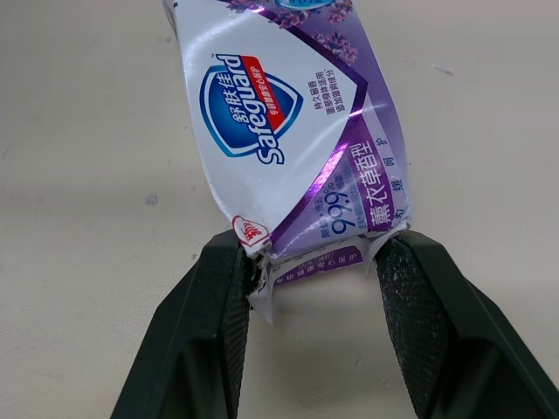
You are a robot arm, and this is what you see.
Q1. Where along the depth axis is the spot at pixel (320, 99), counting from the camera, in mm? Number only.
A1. 100

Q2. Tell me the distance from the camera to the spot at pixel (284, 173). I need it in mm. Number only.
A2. 96

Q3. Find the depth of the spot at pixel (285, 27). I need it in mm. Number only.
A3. 110

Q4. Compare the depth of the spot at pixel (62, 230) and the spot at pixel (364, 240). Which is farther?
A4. spot at pixel (62, 230)

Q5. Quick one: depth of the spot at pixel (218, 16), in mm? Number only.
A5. 110

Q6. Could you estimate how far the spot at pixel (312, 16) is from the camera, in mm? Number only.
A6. 111

